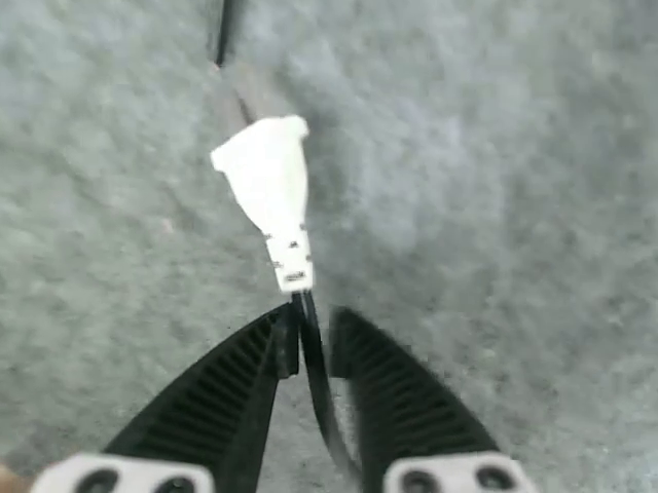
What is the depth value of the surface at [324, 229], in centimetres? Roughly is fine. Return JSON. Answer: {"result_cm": 13}
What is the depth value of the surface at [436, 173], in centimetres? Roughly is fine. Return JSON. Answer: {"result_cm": 13}
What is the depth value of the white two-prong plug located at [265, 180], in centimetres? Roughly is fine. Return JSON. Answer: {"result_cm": 11}
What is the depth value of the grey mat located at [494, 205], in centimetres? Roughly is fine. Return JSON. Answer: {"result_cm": 13}
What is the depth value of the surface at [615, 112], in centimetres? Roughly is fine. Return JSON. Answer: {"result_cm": 13}
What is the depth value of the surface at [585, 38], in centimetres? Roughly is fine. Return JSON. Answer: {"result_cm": 12}
